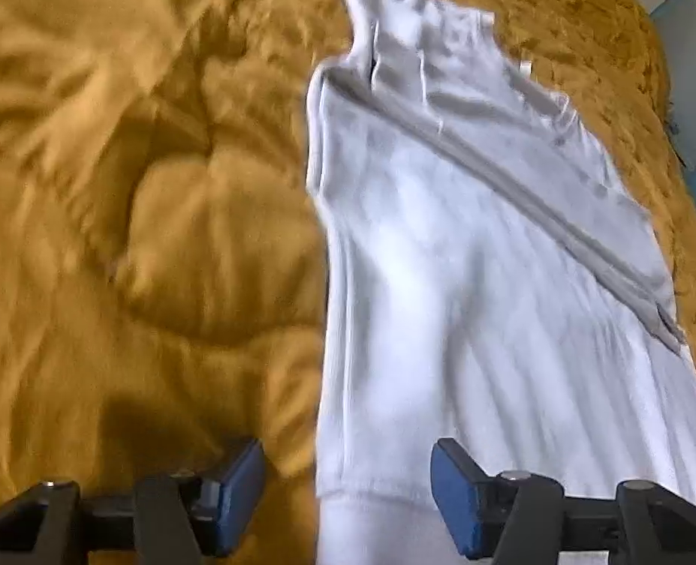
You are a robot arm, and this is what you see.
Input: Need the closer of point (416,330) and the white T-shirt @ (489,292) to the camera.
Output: point (416,330)
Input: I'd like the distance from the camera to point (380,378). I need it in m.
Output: approximately 0.188 m
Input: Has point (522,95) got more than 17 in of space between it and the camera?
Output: yes
